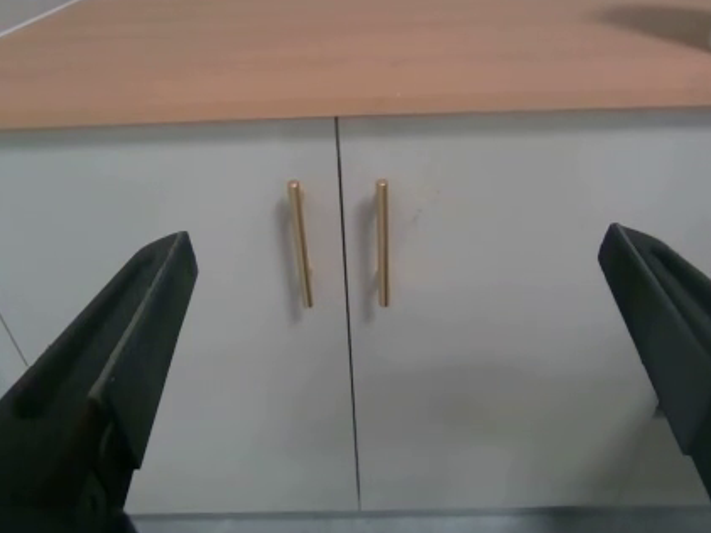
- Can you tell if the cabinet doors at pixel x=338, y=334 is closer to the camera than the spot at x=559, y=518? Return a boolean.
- true
